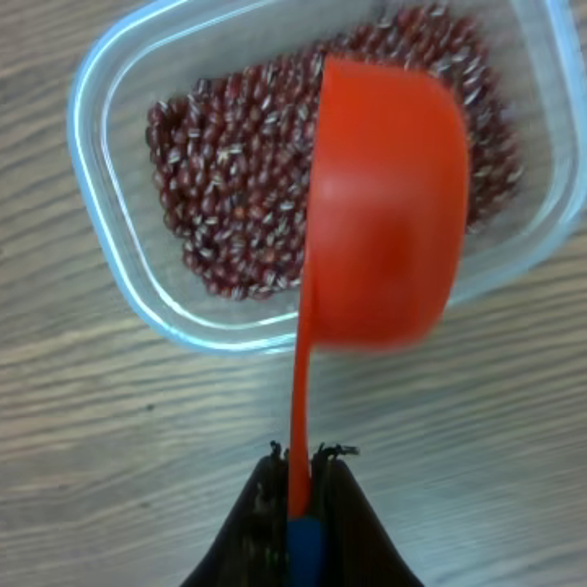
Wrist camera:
<question>how much to move the arm left or right and up or down so it lines up with the container at x=233, y=43
a: left 1 in, down 3 in
b: right 1 in, up 3 in
c: left 1 in, up 3 in
d: right 1 in, down 3 in</question>
<answer>c</answer>
<question>With 5 in more along my pointing direction, would I still be short of the container at x=233, y=43?
a: No
b: Yes</question>
<answer>b</answer>
